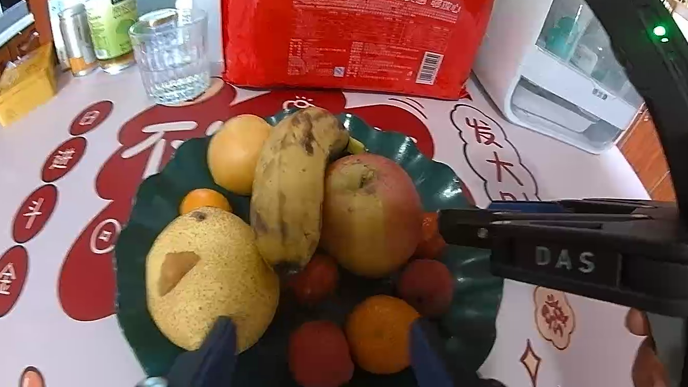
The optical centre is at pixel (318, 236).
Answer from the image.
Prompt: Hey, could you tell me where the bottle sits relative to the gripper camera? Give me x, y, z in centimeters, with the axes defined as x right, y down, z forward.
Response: (-25.4, -28.1, 25.8)

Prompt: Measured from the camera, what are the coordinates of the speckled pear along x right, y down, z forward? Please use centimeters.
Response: (-4.3, 1.7, 12.3)

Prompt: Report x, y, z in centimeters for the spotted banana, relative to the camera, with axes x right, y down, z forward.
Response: (-1.1, -2.1, 13.1)

